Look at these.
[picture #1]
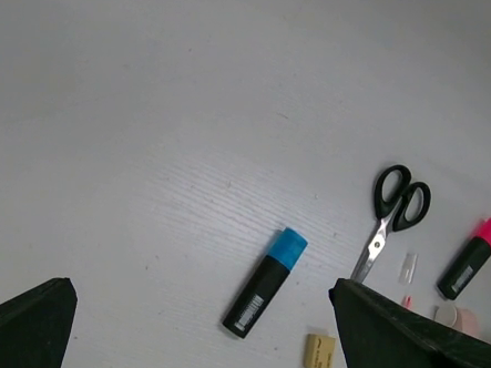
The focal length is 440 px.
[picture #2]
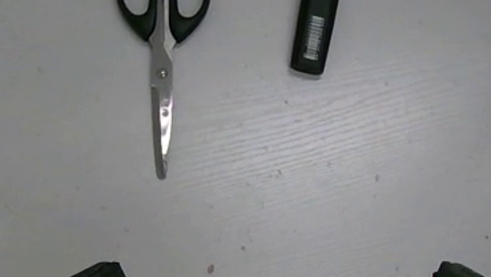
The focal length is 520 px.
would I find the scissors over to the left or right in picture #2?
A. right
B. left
B
